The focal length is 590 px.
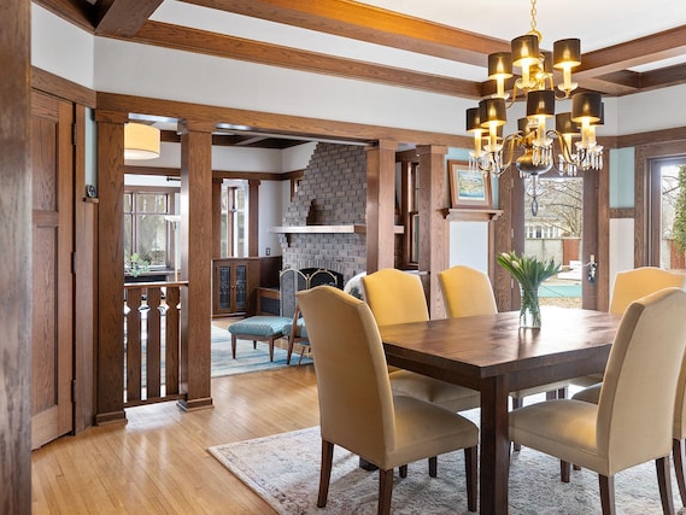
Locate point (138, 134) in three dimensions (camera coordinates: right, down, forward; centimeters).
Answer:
(-166, -100, 475)

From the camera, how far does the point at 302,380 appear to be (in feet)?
16.9

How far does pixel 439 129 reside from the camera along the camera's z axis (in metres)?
5.55

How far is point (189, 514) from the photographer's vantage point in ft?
8.62

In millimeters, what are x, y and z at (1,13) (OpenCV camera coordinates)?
(-531, -379, 905)

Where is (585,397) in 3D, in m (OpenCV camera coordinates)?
(1.23, 0.71, 3.04)

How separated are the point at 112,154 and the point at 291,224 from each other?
15.4 feet

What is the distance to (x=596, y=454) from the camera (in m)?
2.31

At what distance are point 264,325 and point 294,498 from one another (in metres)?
3.11

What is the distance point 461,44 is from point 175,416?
322cm

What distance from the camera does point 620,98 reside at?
19.1 feet

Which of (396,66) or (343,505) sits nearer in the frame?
(343,505)

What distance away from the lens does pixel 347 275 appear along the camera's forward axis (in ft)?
23.8

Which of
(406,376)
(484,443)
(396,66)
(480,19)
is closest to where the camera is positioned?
(484,443)

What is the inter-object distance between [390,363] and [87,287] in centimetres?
212

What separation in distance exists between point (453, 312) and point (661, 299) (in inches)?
68.0

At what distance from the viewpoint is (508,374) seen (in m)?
2.41

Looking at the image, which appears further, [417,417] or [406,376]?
[406,376]

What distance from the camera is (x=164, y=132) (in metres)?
8.20

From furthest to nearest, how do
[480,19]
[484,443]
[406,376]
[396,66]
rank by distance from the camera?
[396,66], [480,19], [406,376], [484,443]

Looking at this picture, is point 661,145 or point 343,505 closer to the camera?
point 343,505

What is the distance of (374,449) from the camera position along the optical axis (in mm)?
2370

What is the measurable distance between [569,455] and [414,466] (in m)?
1.05
